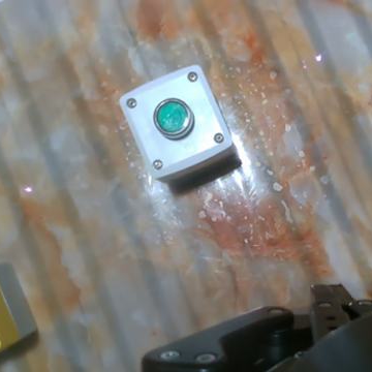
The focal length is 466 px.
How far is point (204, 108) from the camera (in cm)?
36.4
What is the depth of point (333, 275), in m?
0.425
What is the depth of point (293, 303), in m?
0.422
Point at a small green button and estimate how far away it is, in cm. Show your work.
Location: (177, 122)
Endpoints: (159, 104), (188, 132)
Size in pixels = sqrt((188 - 159)^2 + (132 - 104)^2) = 40 px
Real size: about 3.0 cm
Distance = focal length * real size / size in pixels = 466 * 3.0 / 40 = 35.0 cm
